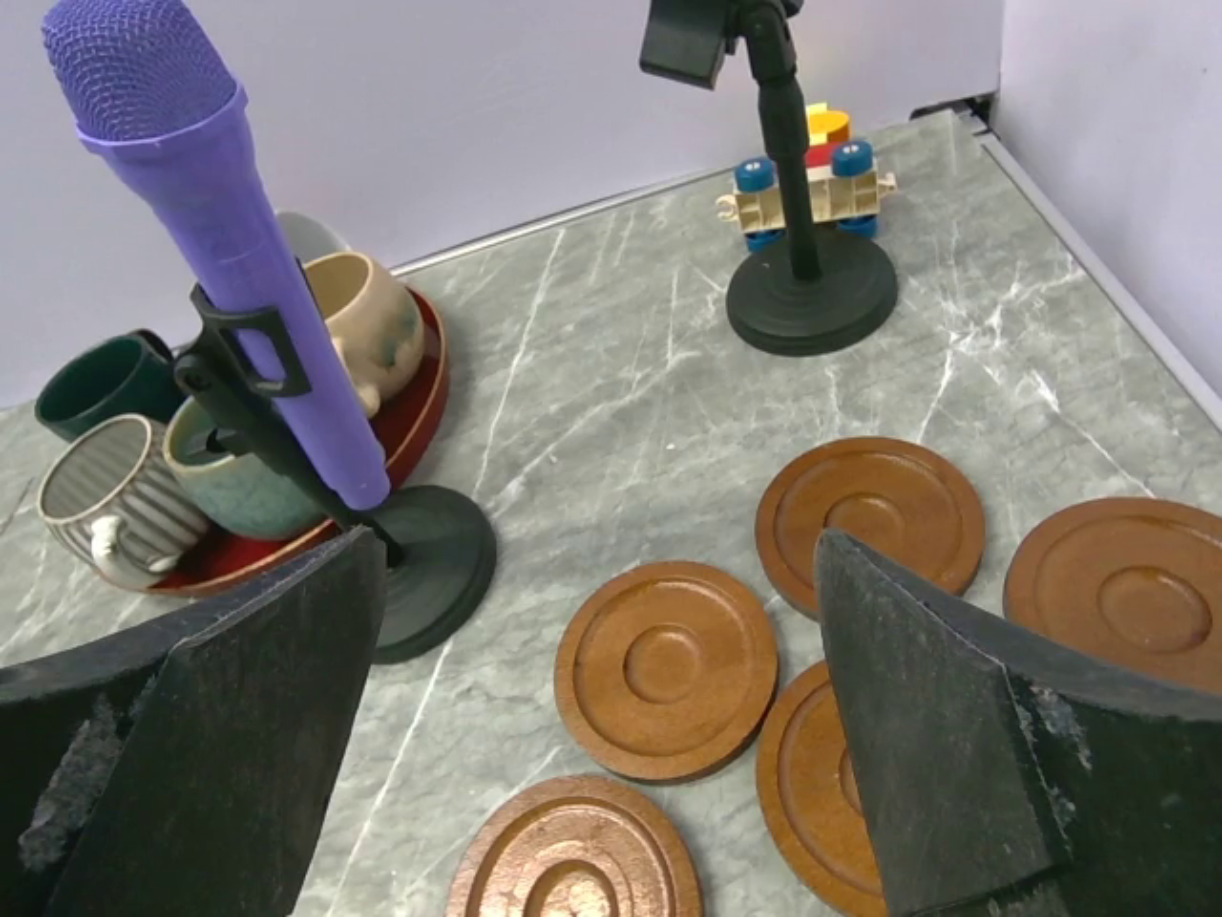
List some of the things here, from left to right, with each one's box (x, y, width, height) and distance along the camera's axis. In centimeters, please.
dark green mug: [34, 329, 151, 114], 57.2 cm
striped ceramic mug: [38, 415, 172, 173], 45.4 cm
purple microphone: [42, 0, 348, 510], 20.9 cm
red tray: [145, 290, 304, 308], 52.3 cm
light green mug: [162, 399, 163, 142], 44.0 cm
black microphone stand: [174, 285, 322, 378], 43.7 cm
beige ceramic mug: [306, 252, 118, 164], 50.2 cm
brown wooden coaster: [445, 776, 258, 141], 32.5 cm
brown wooden coaster: [554, 562, 225, 219], 36.0 cm
black microphone stand: [642, 0, 255, 355], 48.1 cm
toy train car: [716, 139, 181, 111], 49.9 cm
brown wooden coaster: [756, 437, 229, 182], 37.6 cm
brown wooden coaster: [756, 663, 130, 254], 31.0 cm
brown wooden coaster: [1004, 499, 218, 194], 32.3 cm

